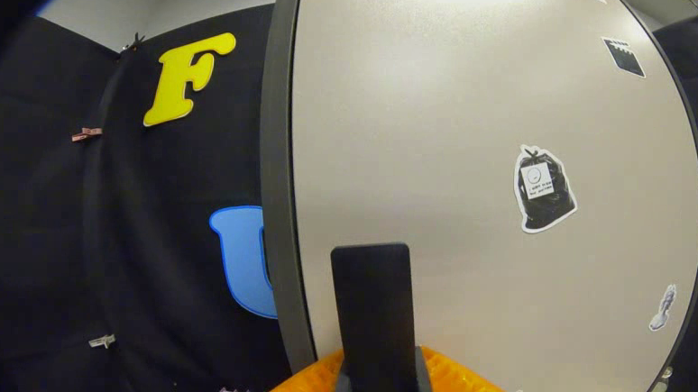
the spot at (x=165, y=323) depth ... 24.6 inches
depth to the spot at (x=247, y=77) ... 29.7 inches
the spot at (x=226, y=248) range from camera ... 25.8 inches
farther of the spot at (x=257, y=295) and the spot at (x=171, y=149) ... the spot at (x=171, y=149)
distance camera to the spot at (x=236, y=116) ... 29.0 inches
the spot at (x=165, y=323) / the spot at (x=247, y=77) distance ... 32.0 inches
